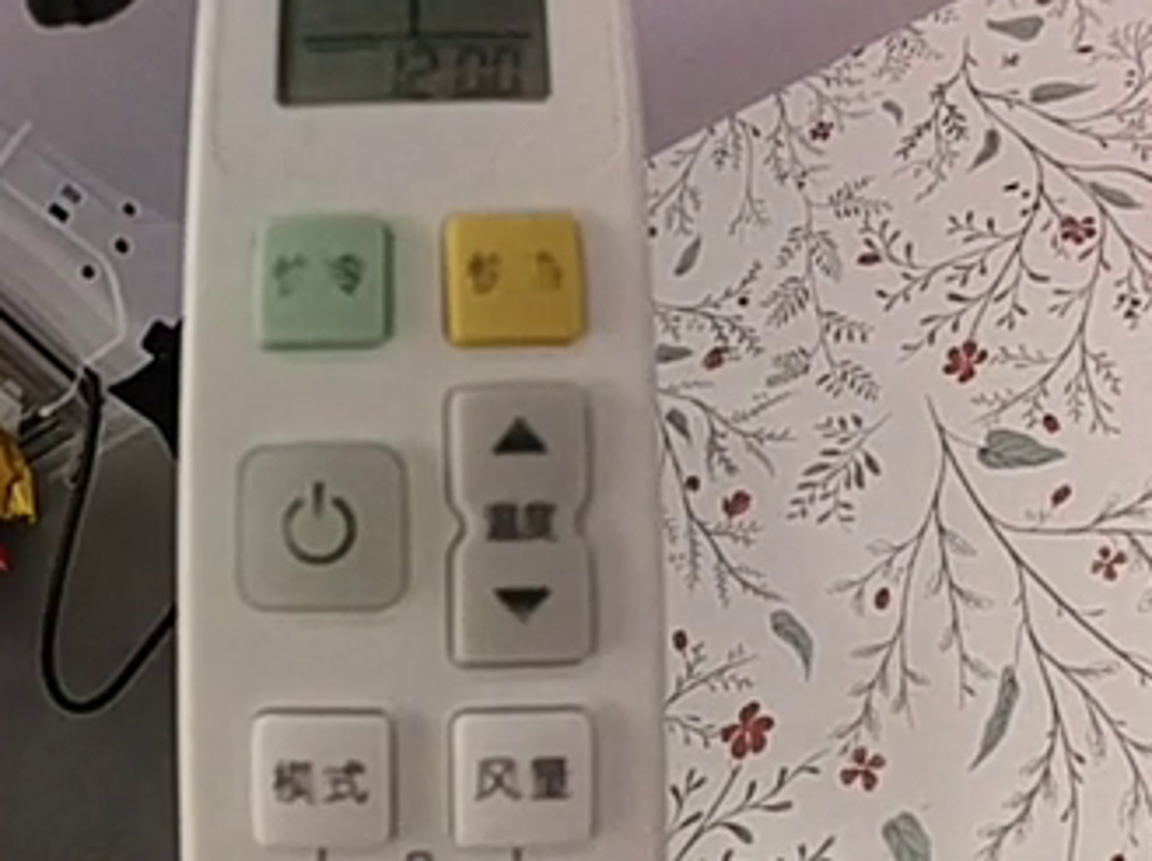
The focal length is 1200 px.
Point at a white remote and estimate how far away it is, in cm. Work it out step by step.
Position in the image: (418, 428)
Endpoints: (183, 463), (656, 463)
Apparent span = 656 − 183 = 473 px
Actual span ≈ 3.4 cm
Depth = focal length × actual span / apparent span = 1200 × 3.4 / 473 = 8.6 cm
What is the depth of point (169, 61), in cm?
67.7
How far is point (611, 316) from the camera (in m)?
0.086
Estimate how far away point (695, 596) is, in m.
0.433
